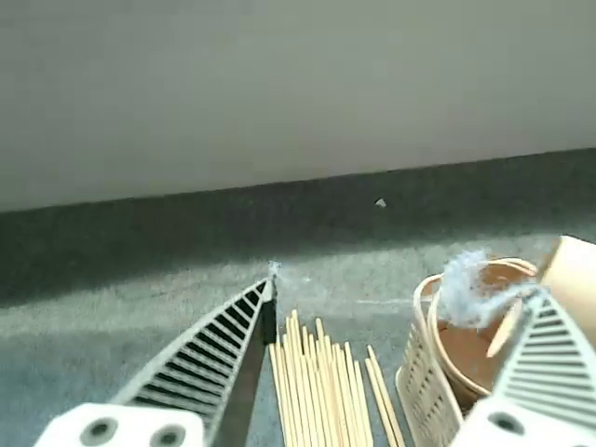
Estimate the camera's range to the chopsticks seen at (320, 396). Answer: Its depth is about 35.6 cm.
camera-to-point (511, 205) minus camera-to-pale wall seen at (298, 83)? Answer: About 7.0 cm further away.
which one is more distant point (32, 17) or point (34, 362) Answer: That would be point (34, 362).
